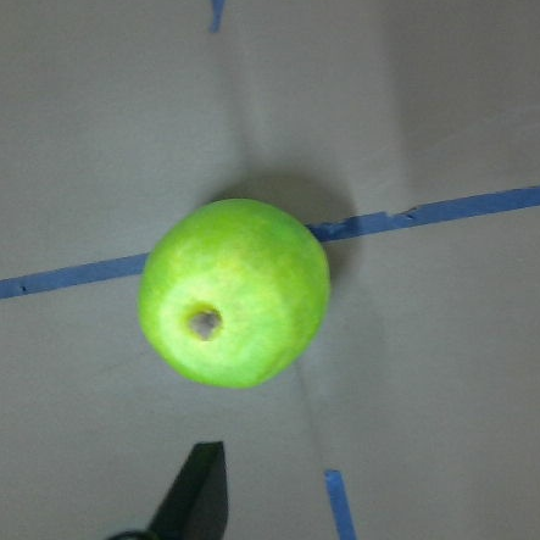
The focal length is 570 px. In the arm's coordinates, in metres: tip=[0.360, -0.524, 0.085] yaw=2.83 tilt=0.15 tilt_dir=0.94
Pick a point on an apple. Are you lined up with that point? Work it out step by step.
Apple: at (234, 293)
Going straight down, the gripper lands at: (391, 326)
Offset right in the picture ~ -0.055 m
Offset up in the picture ~ 0.033 m
Picture right, in the arm's axes = (cos(yaw), sin(yaw)) = (cos(2.83), sin(2.83)) = (-0.952, 0.307)
Picture up, in the arm's axes = (-sin(yaw), cos(yaw)) = (-0.307, -0.952)
Move = offset right * picture right + offset up * picture up = -0.055 * (-0.952, 0.307) + 0.033 * (-0.307, -0.952) = (0.042, -0.048) m
Goal = tip + move = (0.360, -0.524) + (0.042, -0.048) = (0.402, -0.572) m
Distance to move = sqrt(0.042**2 + (-0.048)**2) = 0.064 m
Lined up (within 0.02 m)? 0.064 >= 0.02, so no
